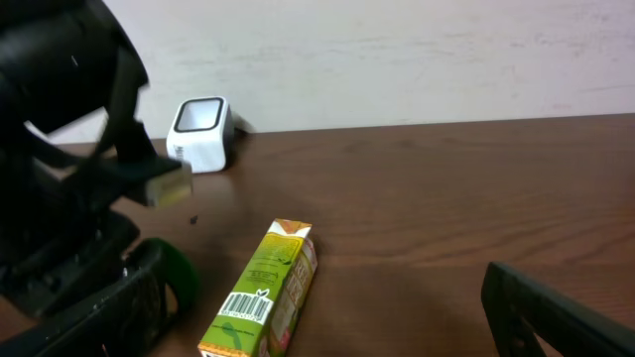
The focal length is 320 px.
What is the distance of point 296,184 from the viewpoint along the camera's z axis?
1.495ft

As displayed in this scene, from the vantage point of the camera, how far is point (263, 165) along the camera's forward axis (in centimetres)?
51.5

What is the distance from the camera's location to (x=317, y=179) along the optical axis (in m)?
0.461

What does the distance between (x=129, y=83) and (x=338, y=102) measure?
45.1 cm

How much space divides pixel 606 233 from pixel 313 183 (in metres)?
0.330

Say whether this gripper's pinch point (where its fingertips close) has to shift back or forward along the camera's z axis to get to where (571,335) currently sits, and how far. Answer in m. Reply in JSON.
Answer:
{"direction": "back", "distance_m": 0.032}

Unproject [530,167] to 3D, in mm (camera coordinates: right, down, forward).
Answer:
(299, -14, 442)

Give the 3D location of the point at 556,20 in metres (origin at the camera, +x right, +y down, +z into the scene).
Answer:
(0.376, -0.245, 0.497)

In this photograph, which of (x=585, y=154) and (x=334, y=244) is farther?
(x=585, y=154)

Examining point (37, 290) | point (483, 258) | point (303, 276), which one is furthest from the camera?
point (483, 258)

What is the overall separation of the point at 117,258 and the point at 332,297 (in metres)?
0.176

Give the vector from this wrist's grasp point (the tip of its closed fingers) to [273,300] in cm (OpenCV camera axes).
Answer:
(-2.8, 5.0, 12.5)

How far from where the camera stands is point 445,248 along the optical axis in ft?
1.068

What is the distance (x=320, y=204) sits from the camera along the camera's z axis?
41.0 centimetres

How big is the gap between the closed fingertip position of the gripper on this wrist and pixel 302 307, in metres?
0.202

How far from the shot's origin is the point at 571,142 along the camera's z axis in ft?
1.619

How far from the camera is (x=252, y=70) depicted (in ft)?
1.868

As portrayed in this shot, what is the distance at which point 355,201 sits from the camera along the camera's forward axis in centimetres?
40.8

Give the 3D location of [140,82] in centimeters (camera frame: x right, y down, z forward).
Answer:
(-9.6, -5.2, 17.6)

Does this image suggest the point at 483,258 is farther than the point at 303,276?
Yes

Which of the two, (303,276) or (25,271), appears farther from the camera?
(303,276)

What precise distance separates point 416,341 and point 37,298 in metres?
0.243

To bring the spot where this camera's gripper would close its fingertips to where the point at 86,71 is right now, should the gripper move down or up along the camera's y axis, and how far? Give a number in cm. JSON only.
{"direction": "up", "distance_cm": 8.5}

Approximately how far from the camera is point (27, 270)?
0.544 ft

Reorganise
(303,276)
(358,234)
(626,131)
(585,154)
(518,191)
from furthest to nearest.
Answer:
(626,131) > (585,154) > (518,191) > (358,234) > (303,276)

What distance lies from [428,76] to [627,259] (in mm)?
370

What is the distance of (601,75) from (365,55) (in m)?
0.396
